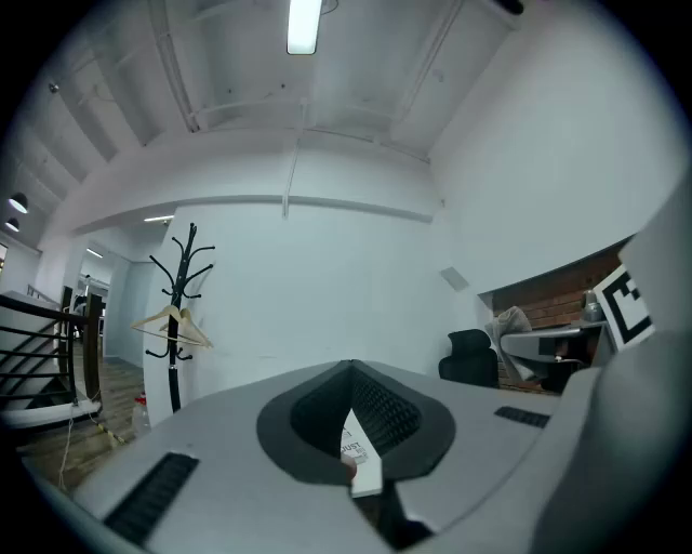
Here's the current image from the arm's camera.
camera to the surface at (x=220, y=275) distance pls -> 0.941 metres
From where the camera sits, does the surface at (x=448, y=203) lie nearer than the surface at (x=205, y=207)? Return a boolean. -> false
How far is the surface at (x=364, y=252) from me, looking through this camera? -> 1.200 metres
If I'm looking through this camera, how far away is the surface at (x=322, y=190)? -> 1.218 metres
